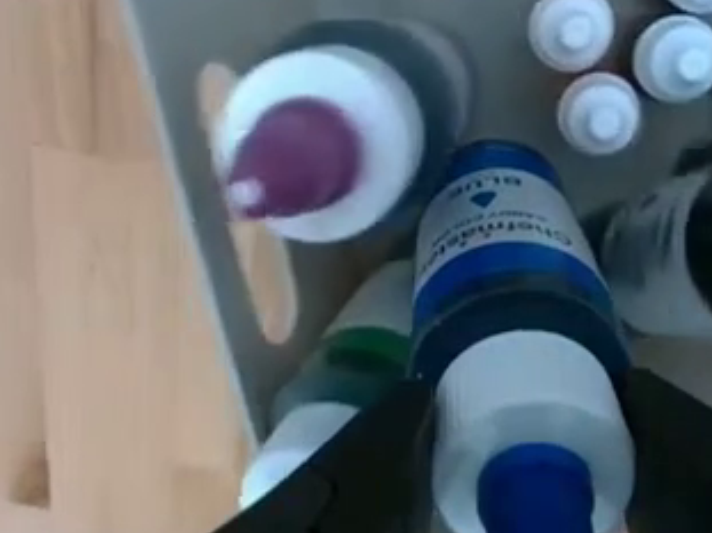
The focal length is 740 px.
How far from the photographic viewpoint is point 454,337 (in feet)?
0.351

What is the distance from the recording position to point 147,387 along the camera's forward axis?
25.1 centimetres

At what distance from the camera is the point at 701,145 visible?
0.185 m

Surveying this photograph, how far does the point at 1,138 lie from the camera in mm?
233

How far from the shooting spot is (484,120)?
196mm

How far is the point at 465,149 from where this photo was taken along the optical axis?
0.178 meters

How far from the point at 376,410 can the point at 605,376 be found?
0.033 metres

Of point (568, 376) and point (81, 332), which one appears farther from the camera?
point (81, 332)

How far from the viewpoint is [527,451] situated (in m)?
0.088

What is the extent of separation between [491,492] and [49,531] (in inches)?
9.64

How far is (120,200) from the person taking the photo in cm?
23.1

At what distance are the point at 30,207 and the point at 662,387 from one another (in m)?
0.203

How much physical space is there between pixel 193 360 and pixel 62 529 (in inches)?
3.72

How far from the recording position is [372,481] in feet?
0.228

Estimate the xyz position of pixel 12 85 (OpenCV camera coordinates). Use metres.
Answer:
(-0.097, -0.052, 0.227)

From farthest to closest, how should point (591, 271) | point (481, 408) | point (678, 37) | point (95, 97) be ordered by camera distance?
point (95, 97), point (678, 37), point (591, 271), point (481, 408)

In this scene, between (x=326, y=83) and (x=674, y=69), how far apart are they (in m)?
0.092

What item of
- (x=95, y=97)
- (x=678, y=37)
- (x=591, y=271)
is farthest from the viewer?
(x=95, y=97)

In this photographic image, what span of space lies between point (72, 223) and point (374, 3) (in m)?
0.114

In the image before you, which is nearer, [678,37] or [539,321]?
[539,321]

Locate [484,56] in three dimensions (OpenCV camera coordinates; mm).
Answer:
(34, -55, 190)

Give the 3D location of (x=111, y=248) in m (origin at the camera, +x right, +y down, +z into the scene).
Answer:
(-0.073, -0.006, 0.237)
